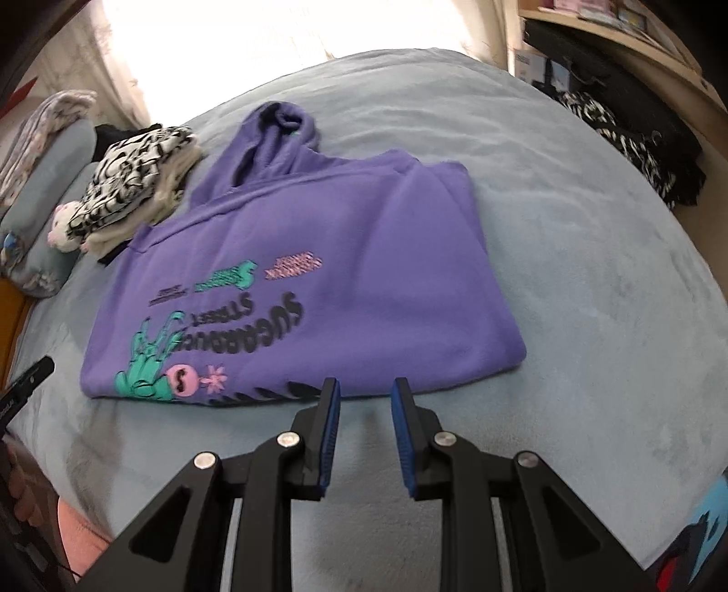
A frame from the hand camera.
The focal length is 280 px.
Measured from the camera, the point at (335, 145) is 14 inches away.
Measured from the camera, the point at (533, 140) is 12 inches away.
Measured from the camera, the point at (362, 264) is 9 inches away.
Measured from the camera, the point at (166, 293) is 10 inches away.
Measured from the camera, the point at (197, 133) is 26 inches away.
